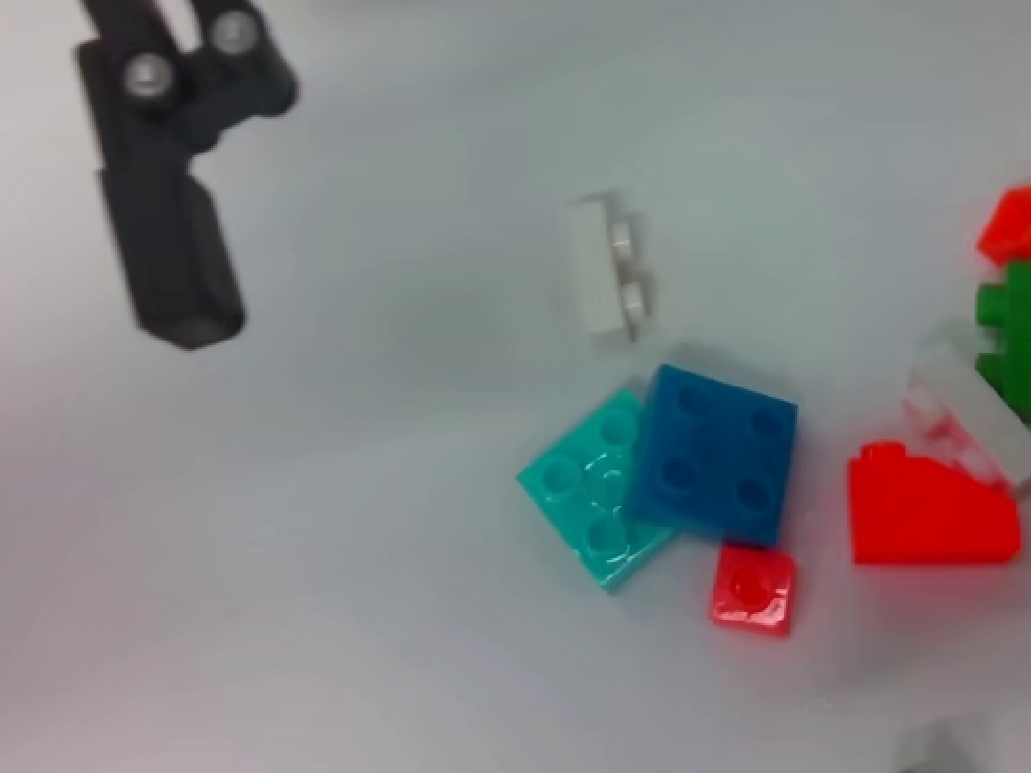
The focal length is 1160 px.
Based on the photo, the length of the white block at (949, 403) is estimated at 0.03 m.
The photo places the white block at (949, 403) at a depth of 0.24 m.
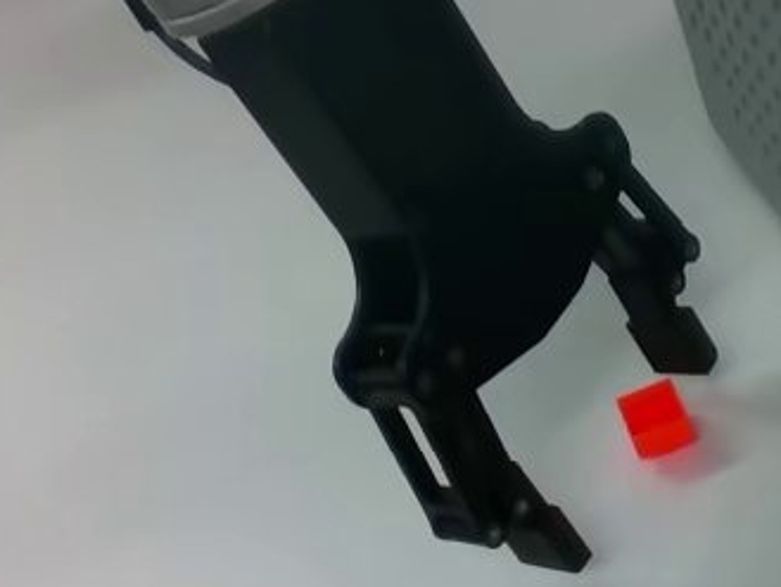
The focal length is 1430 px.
The photo places the small red block at a depth of 0.37 m.
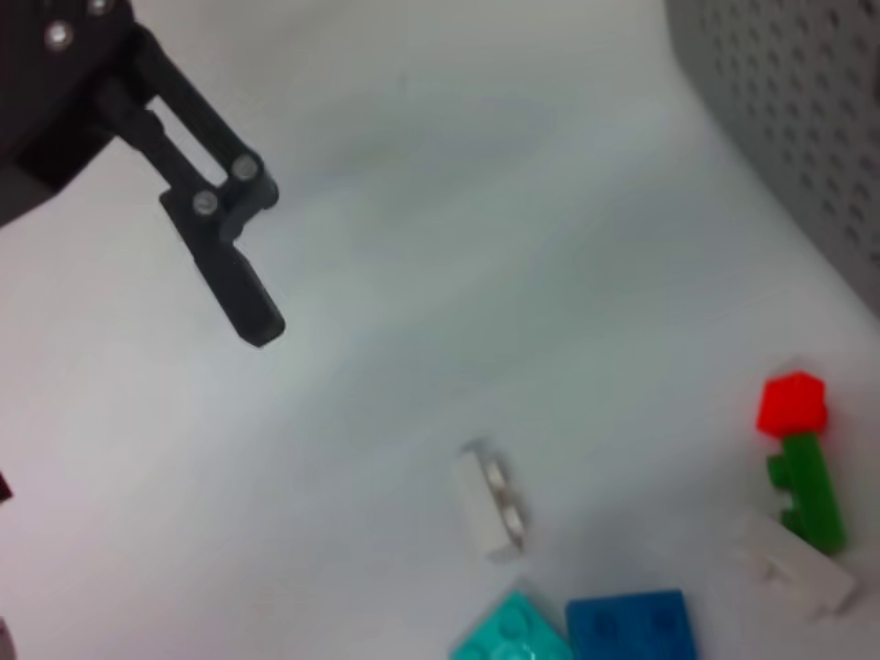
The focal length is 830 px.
The photo places the white block at (814, 583) at a depth of 0.23 m.
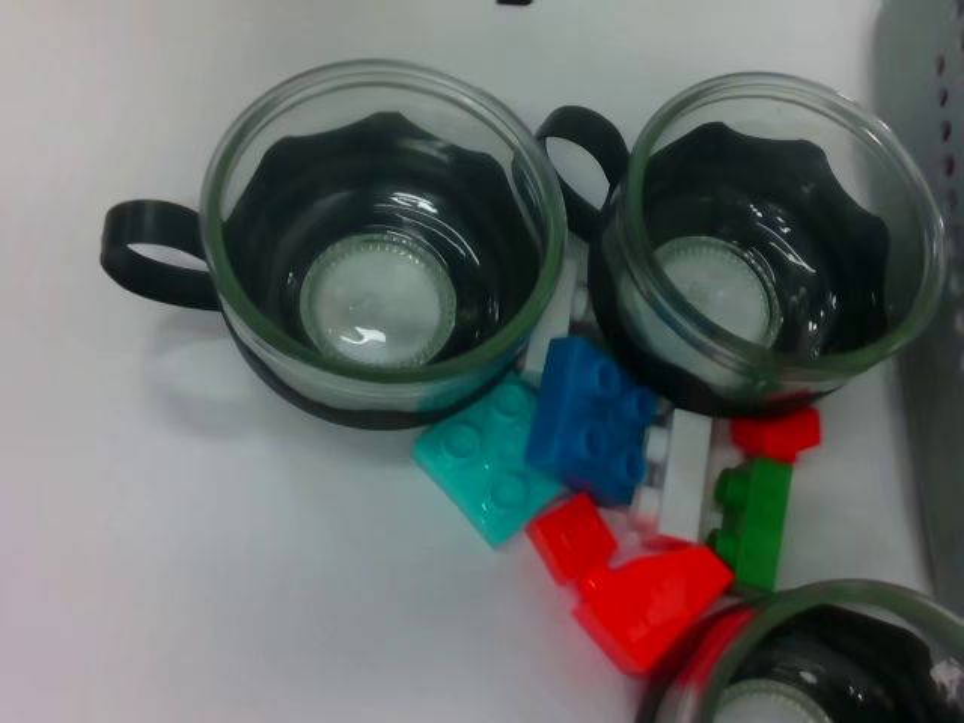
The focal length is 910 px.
The photo places the red block at (570, 535) at a depth of 0.21 m.
